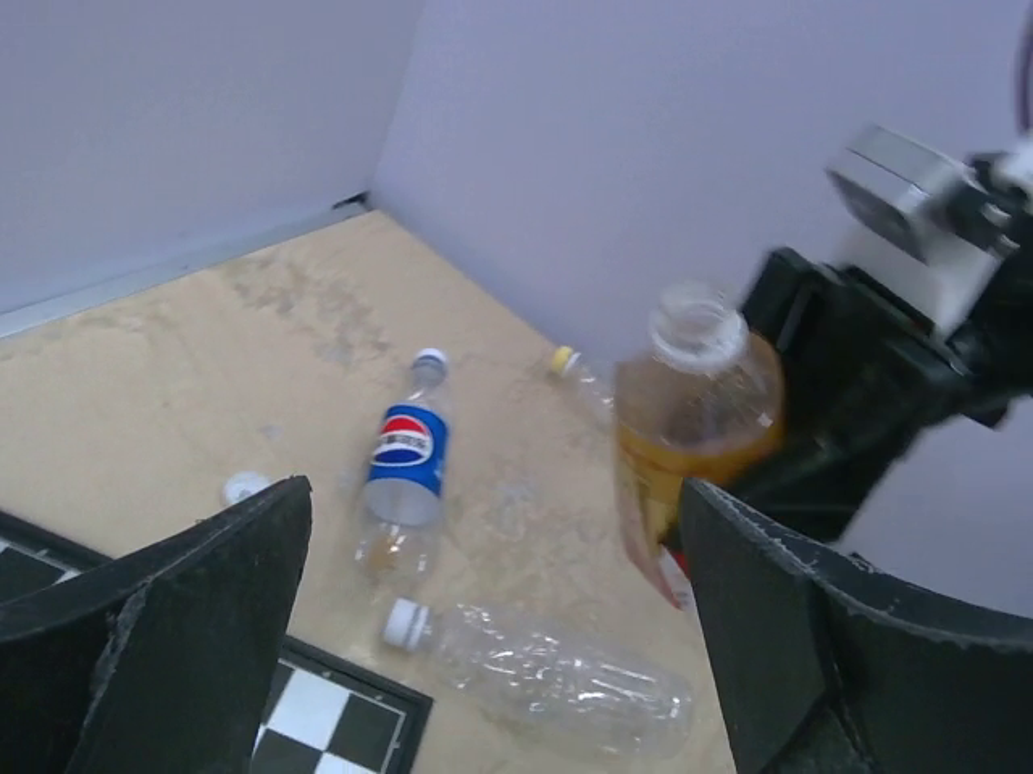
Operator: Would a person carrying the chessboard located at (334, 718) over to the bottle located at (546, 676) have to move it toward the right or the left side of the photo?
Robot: right
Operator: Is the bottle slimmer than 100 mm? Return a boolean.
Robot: true
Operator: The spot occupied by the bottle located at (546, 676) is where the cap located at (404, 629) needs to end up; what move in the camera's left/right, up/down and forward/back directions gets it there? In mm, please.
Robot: right: 95 mm / down: 53 mm / forward: 47 mm
